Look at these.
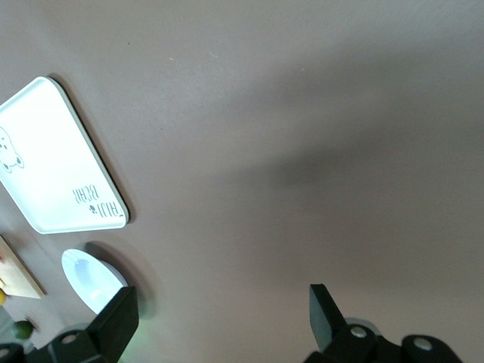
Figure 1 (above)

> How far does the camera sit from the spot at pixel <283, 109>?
Around 292 millimetres
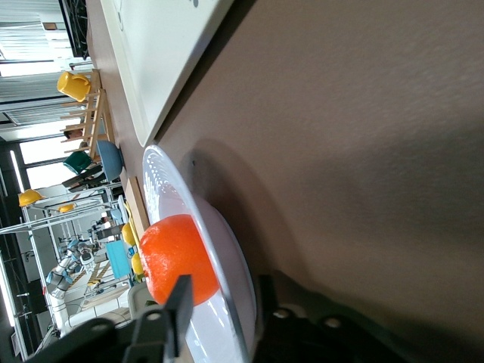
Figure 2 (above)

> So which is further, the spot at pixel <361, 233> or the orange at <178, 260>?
The orange at <178, 260>
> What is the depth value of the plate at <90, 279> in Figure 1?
Around 679 millimetres
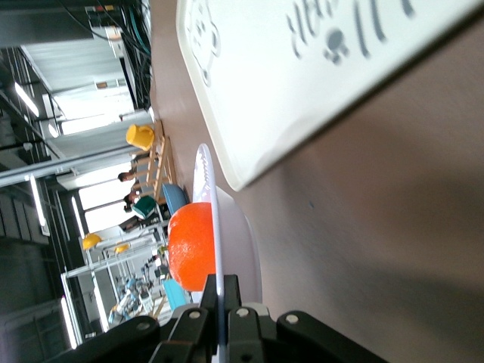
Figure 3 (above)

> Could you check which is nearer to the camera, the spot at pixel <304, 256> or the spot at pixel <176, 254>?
The spot at pixel <176, 254>
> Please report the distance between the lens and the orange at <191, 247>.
Around 199 millimetres
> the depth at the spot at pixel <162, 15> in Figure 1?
Around 306 millimetres
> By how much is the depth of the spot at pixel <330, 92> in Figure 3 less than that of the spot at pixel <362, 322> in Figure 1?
179 millimetres
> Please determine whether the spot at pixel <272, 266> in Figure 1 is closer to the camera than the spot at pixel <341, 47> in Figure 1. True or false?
False
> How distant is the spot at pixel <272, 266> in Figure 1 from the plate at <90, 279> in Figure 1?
Around 500 millimetres
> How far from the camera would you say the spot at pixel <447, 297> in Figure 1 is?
Around 300 millimetres
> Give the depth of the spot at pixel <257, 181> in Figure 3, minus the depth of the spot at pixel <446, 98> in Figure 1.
130 millimetres
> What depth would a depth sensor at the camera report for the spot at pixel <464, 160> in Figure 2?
Around 67 millimetres
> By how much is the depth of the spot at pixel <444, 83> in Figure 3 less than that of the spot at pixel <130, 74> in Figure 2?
259 millimetres
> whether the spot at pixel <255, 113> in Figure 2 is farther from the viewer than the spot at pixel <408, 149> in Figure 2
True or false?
True
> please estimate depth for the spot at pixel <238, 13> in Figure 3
Around 273 millimetres
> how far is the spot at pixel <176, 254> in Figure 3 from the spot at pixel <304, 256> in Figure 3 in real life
Around 144 millimetres
